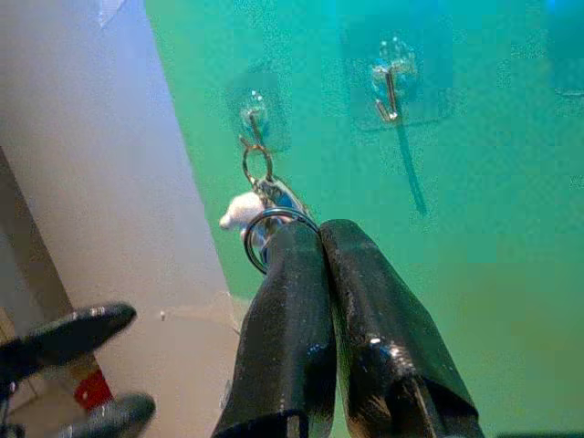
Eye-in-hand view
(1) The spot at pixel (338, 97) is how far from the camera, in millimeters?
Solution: ~192 mm
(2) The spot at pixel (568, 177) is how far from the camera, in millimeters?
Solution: ~142 mm
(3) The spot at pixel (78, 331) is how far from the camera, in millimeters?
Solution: ~226 mm
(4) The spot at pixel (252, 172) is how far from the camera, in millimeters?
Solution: ~251 mm
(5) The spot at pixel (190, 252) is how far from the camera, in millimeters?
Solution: ~372 mm
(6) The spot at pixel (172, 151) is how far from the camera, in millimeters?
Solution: ~324 mm
